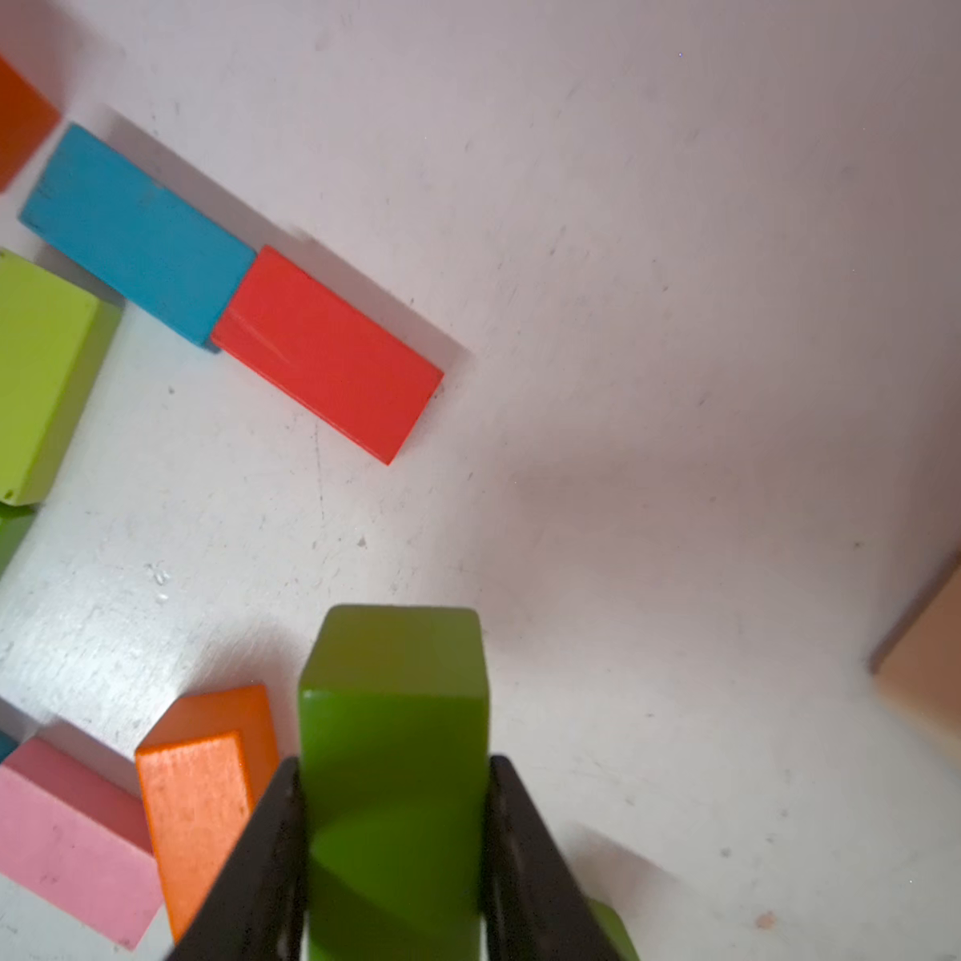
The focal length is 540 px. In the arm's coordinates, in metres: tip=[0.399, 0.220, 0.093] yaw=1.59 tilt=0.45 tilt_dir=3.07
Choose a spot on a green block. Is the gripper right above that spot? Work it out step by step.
Green block: pixel (393, 706)
Where the gripper would land: (408, 786)
Error right in the image ~ -0.003 m
Error up in the image ~ 0.019 m
Image right, in the arm's axes = (cos(yaw), sin(yaw)) = (cos(1.59), sin(1.59)) = (-0.019, 1.000)
Image up, in the arm's axes = (-sin(yaw), cos(yaw)) = (-1.000, -0.019)
Move = error right * image right + error up * image up = -0.003 * (-0.019, 1.000) + 0.019 * (-1.000, -0.019) = (-0.019, -0.003) m
New position = tip + move = (0.399, 0.220) + (-0.019, -0.003) = (0.380, 0.217) m
Length of the move = sqrt((-0.019)**2 + (-0.003)**2) = 0.019 m
Lined up (within 0.02 m)? 0.019 < 0.02, so yes
